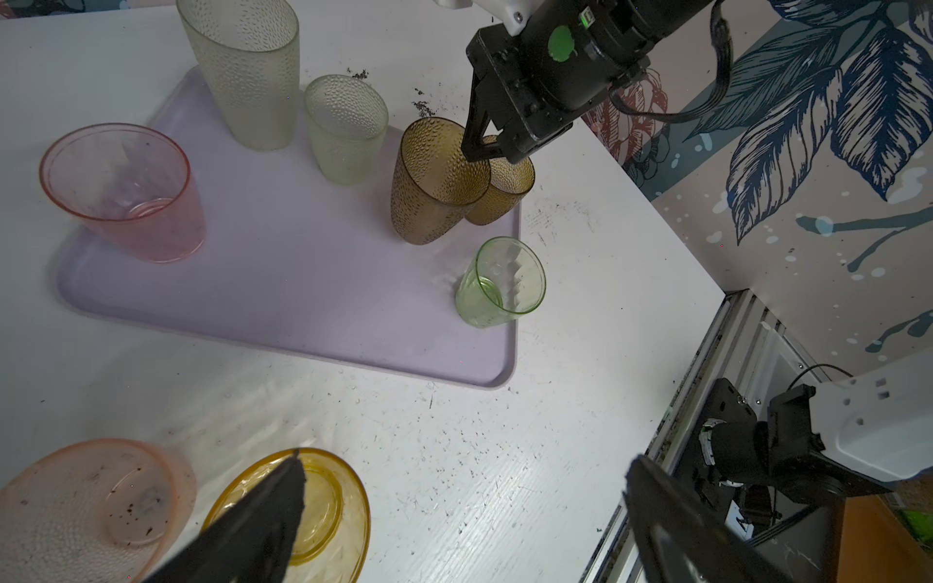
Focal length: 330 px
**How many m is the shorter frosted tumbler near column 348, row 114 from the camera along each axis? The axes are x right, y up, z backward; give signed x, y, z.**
[-0.123, 0.166, -0.345]

